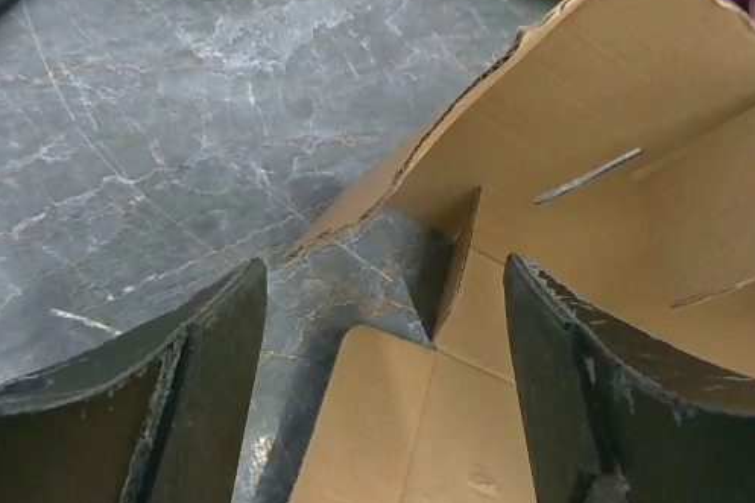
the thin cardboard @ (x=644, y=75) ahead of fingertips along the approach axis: 2.6 in
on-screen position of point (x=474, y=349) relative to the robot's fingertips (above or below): below
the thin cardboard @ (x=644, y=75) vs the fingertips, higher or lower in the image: higher
